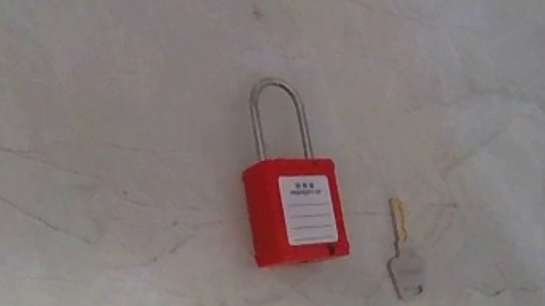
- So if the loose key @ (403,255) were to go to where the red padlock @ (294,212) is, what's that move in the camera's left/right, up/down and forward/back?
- Left 6.4 cm, up 2.3 cm, back 4.9 cm.
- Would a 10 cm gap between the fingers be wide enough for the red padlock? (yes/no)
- Yes.
